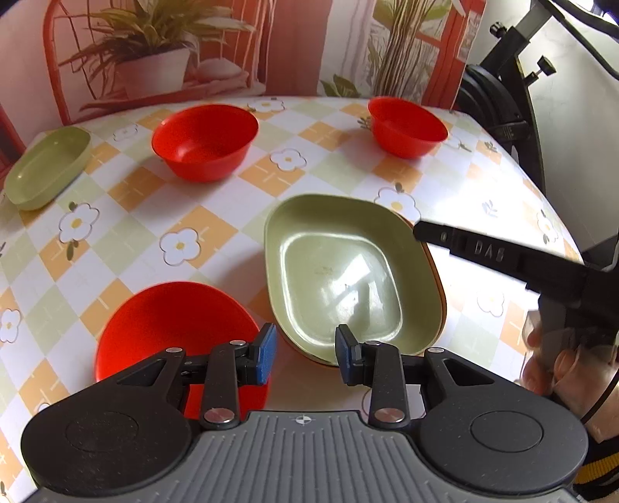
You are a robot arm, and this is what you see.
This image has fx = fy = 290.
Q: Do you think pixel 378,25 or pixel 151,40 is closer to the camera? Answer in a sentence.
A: Pixel 151,40 is nearer the lens.
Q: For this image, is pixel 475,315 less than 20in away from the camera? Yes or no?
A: Yes.
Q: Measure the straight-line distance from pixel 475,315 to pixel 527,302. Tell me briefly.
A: Just about 3.8in.
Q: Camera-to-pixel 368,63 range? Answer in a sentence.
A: It's about 20.5in away.
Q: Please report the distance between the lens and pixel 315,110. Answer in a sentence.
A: That's 16.2in.
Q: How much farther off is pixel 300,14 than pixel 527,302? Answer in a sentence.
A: I'd say 4.7in.
